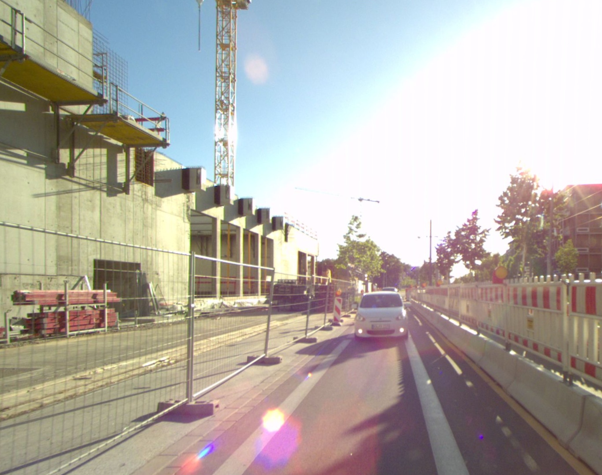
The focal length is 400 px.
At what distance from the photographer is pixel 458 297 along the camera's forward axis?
33.0 feet

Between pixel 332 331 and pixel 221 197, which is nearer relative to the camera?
pixel 332 331

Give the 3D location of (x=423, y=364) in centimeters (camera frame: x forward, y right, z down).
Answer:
(797, 265, 271)

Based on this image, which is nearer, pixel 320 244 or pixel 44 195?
pixel 44 195

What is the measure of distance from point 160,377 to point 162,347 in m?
2.96

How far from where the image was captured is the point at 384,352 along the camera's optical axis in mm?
9949

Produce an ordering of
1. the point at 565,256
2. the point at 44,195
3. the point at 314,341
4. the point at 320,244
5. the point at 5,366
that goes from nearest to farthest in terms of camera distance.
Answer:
the point at 5,366 → the point at 314,341 → the point at 44,195 → the point at 565,256 → the point at 320,244

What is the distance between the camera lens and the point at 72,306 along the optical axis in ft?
43.6

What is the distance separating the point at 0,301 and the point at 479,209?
22.1 metres

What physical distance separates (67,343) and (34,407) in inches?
275

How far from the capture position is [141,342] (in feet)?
38.7

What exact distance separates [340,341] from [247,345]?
294 cm

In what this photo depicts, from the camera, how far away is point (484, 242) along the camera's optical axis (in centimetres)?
2284

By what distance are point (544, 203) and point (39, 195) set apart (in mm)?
17475

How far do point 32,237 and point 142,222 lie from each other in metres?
4.94

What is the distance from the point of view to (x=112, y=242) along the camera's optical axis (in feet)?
59.0

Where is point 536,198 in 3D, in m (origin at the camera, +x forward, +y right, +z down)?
(13.09, 8.41, -1.47)

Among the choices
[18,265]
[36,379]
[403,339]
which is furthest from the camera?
[18,265]

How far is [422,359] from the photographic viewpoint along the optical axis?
8.67 m

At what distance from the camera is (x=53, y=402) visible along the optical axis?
6130 mm

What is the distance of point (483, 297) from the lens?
7.05 metres

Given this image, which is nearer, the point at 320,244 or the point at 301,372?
the point at 301,372

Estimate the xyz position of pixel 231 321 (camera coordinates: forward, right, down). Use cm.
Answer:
(1855, -281, 376)
